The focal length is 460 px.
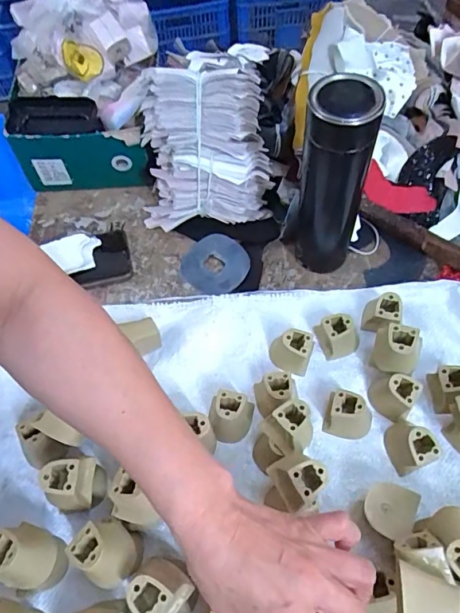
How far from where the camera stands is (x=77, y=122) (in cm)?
59.6

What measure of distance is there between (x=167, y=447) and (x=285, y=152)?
0.444 m

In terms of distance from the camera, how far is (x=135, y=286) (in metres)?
0.565

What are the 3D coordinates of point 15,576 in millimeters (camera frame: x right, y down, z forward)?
(-168, 211, 359)

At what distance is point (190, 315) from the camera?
0.528 metres

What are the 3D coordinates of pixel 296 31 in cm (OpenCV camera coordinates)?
(25.1, -103.1, 171.9)

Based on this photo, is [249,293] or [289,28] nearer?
[249,293]

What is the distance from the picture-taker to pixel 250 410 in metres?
0.471

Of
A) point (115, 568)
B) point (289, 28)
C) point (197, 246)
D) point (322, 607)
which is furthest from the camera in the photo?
point (289, 28)

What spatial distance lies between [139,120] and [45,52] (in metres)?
0.171

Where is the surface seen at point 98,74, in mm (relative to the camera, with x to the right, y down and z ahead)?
(-176, -311, 614)

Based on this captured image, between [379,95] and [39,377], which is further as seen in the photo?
[379,95]

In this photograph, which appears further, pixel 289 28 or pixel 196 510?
pixel 289 28

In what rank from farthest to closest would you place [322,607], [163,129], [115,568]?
[163,129] > [115,568] > [322,607]

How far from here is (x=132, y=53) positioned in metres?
0.624

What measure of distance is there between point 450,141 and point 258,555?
532mm

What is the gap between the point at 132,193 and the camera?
64.7 centimetres

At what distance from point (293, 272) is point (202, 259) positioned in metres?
0.114

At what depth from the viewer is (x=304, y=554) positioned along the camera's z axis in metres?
0.280

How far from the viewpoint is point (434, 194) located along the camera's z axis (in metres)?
0.569

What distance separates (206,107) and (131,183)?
175 mm

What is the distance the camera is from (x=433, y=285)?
525mm

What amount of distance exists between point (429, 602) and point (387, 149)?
480mm
